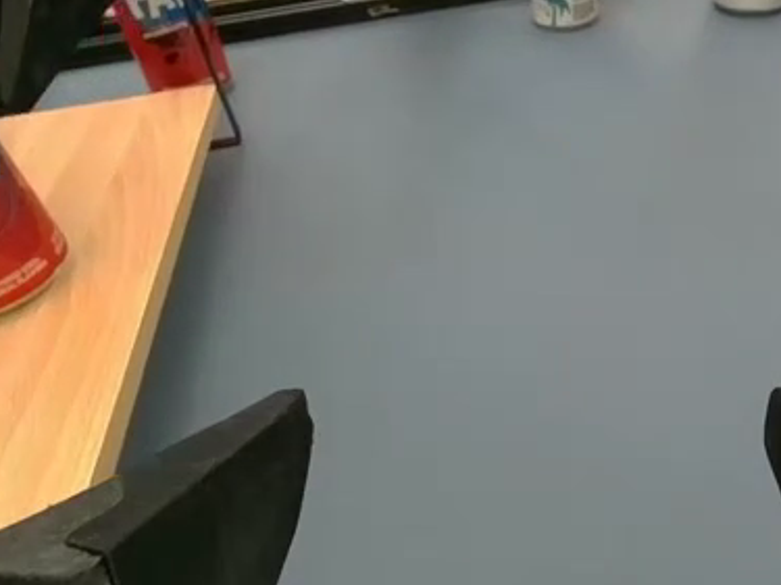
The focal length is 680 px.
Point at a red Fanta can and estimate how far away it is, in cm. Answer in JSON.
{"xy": [163, 11], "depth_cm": 51.6}
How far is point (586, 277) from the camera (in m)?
0.37
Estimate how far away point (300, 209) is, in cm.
44.5
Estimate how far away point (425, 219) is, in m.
0.42
